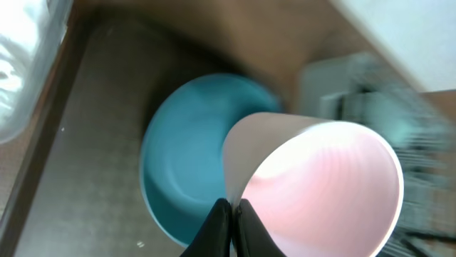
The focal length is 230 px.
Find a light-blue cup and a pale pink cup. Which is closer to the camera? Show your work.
Light-blue cup: pixel (195, 118), depth ≈ 28.8 cm
Pale pink cup: pixel (312, 168), depth ≈ 13.9 cm
Comparison: 13.9 < 28.8
Closer to the camera: pale pink cup
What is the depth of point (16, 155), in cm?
19.9
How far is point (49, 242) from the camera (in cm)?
21.0
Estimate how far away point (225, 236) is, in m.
0.067
